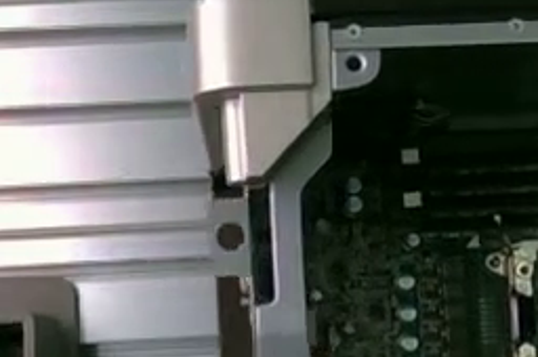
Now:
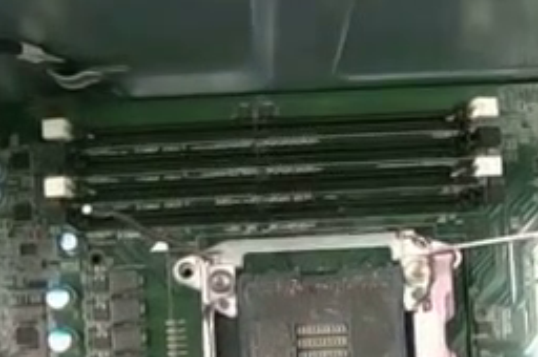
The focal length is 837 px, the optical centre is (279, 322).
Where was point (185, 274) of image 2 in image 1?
[494, 264]
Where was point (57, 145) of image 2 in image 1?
[410, 168]
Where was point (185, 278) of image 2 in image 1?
[494, 267]
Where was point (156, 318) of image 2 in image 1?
[472, 297]
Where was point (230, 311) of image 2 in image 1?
[527, 292]
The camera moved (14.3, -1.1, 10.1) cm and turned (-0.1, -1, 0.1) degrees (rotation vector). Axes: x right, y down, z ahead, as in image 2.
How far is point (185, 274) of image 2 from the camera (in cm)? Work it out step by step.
Match in image 1: (494, 264)
Lens distortion: small
Corrected for the turn = (494, 264) rotated by (0.1, 1, -0.1) degrees = (510, 262)
Parallax in x = 510 - 185 = 325 px
Pixels from centre = 510 - 279 = 231 px
Depth = (focal length * move right - pixels from centre * move ahead) / parallax = (837 * 14.3 - 231 * 10.1) / 325 = (11969.1 - 2333.1) / 325 = 9636 / 325 = 29.6 cm
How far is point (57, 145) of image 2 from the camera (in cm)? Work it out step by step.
Match in image 1: (410, 168)
Lens distortion: small
Corrected for the turn = (410, 168) rotated by (0.1, 1, -0.1) degrees = (425, 166)
Parallax in x = 425 - 57 = 368 px
Pixels from centre = 425 - 279 = 146 px
Depth = (focal length * move right - pixels from centre * move ahead) / parallax = (837 * 14.3 - 146 * 10.1) / 368 = (11969.1 - 1474.6) / 368 = 10494.5 / 368 = 28.5 cm
